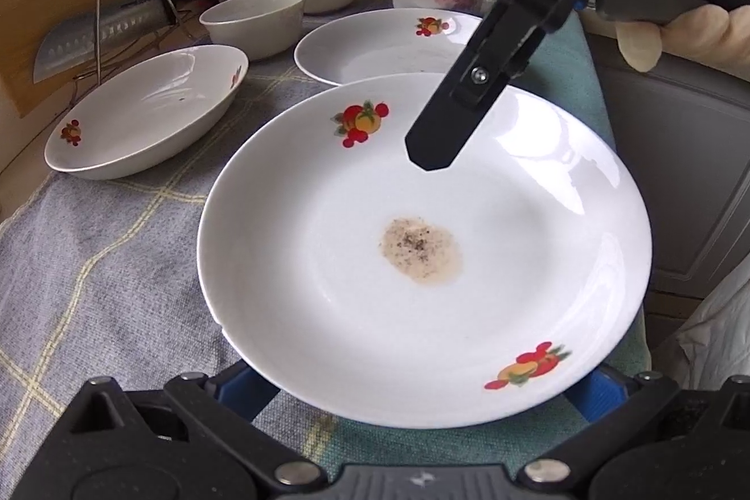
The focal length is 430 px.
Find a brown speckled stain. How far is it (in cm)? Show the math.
Location: (422, 258)
Opposite edges: (382, 236), (460, 267)
Size in pixels = √((460 − 382)² + (267 − 236)²) = 84 px
Physical size ≈ 3.7 cm
Depth = focal length × physical size ÷ size in pixels = 430 × 3.7 ÷ 84 = 18.9 cm
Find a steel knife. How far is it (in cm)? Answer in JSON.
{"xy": [103, 31], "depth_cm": 28.3}
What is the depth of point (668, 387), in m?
0.083
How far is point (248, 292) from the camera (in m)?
0.148
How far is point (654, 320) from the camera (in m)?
1.075
